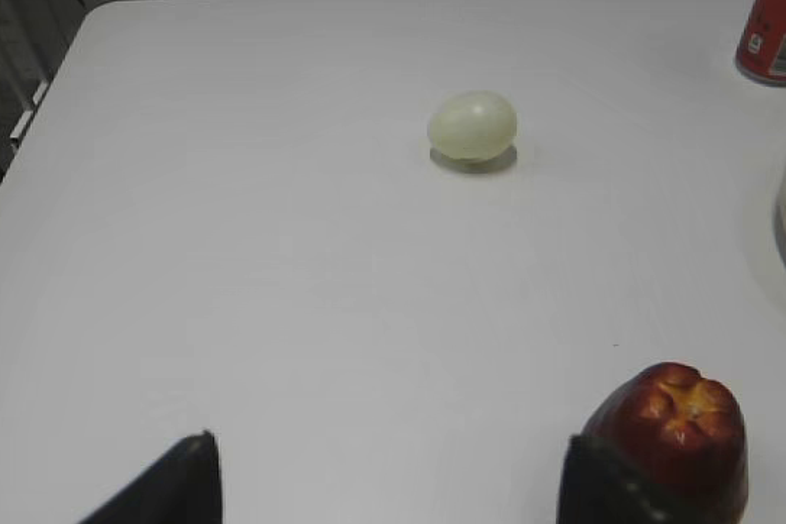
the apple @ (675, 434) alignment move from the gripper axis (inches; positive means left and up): -4.5, -2.9
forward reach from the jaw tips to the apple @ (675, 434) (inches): 5.7
